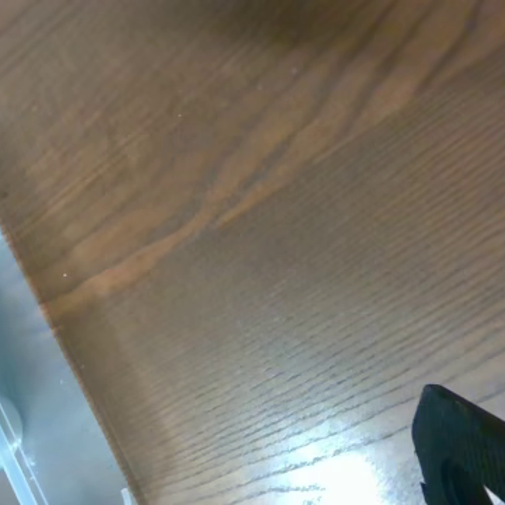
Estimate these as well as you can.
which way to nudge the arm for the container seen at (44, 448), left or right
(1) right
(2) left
2
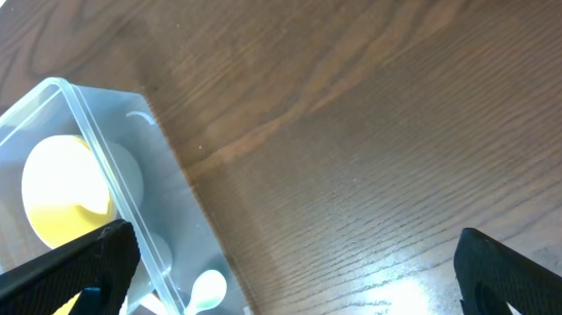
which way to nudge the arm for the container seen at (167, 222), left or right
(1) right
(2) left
2
